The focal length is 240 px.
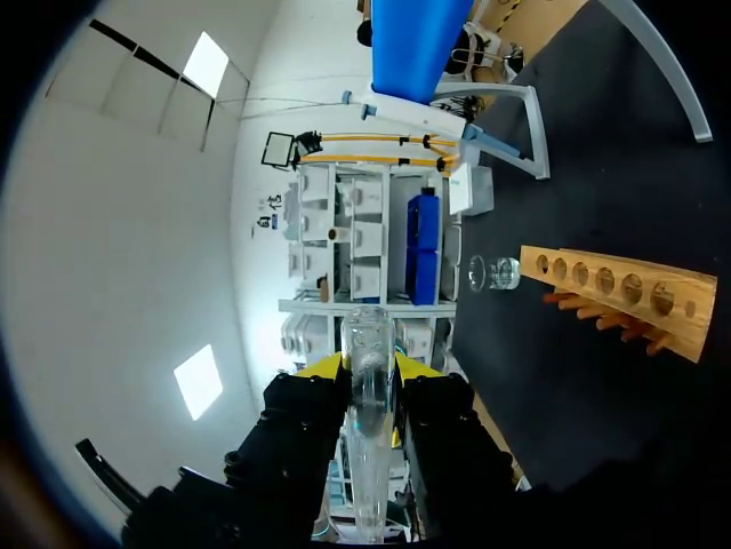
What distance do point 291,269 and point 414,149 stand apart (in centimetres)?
161.5

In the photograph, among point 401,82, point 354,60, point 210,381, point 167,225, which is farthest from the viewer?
point 354,60

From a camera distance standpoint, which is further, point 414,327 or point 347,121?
point 347,121

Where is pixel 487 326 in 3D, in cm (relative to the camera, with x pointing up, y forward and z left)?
(-13.6, 49.4, -26.7)

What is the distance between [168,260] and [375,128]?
227.5 cm

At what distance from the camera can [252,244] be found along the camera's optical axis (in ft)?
7.86

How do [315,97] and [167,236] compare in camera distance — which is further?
[315,97]

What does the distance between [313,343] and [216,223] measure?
1.57 metres

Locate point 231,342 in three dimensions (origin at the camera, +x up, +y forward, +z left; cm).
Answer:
(-88.1, 238.6, 162.6)

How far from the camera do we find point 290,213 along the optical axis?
7.600 feet

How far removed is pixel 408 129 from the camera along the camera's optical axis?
2.15 meters

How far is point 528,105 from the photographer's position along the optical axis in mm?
263

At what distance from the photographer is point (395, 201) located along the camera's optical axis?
2.29 metres

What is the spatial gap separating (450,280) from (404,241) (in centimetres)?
59.5

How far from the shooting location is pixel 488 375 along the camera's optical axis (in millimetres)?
457

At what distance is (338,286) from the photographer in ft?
7.45

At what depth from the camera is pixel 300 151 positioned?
1854 mm

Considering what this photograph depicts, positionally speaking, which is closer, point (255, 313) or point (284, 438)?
point (284, 438)

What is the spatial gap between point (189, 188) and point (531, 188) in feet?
7.69

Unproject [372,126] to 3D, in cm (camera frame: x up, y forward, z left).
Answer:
(143.3, 216.6, -2.7)

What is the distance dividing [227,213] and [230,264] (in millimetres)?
584

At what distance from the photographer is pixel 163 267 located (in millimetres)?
1389

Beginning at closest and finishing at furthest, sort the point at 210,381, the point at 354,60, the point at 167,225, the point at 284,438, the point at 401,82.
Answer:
the point at 284,438 < the point at 401,82 < the point at 167,225 < the point at 210,381 < the point at 354,60
